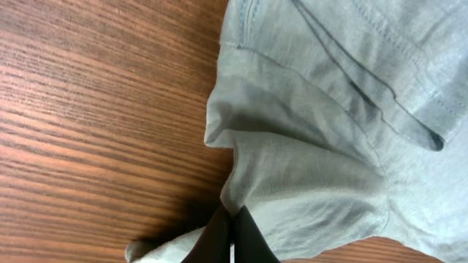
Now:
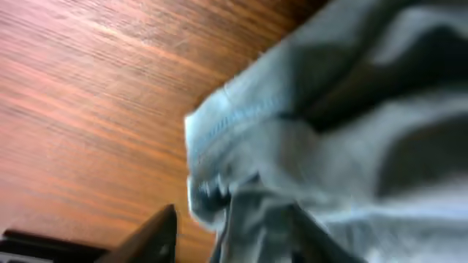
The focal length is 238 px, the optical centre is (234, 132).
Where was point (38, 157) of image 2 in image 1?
out of view
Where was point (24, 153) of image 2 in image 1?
out of view
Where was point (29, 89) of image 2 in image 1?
out of view
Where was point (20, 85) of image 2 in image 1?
out of view
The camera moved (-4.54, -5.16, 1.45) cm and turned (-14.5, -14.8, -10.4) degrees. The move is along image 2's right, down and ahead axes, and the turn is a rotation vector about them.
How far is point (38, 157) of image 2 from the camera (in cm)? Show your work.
In image 1: out of view, so can't triangulate
Estimated depth ≈ 11.5 cm
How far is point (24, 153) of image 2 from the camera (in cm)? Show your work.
In image 1: out of view, so can't triangulate
Estimated depth ≈ 11.2 cm
